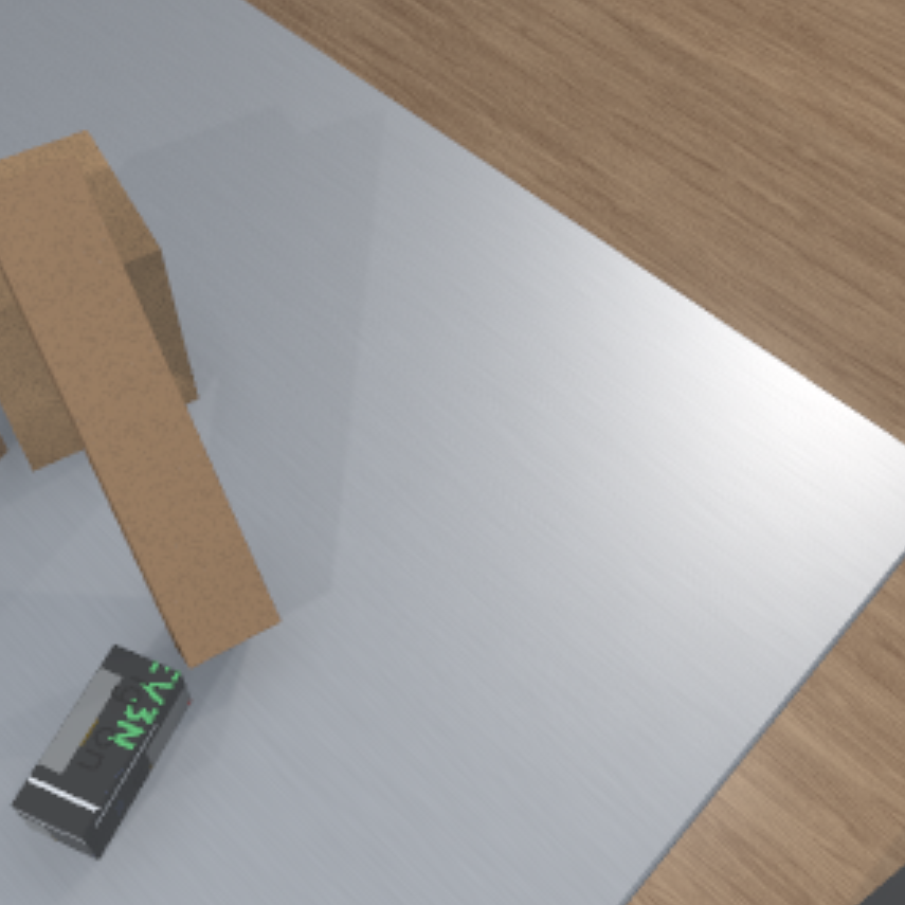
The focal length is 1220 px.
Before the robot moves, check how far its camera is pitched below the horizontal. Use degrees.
Around 57 deg
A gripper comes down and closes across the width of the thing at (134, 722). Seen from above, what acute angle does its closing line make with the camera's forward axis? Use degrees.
Around 67 deg
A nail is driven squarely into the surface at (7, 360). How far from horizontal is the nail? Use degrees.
Around 0 deg
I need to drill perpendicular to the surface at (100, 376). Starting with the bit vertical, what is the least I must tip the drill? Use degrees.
Around 43 deg
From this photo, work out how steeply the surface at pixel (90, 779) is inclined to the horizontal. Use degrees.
Around 1 deg
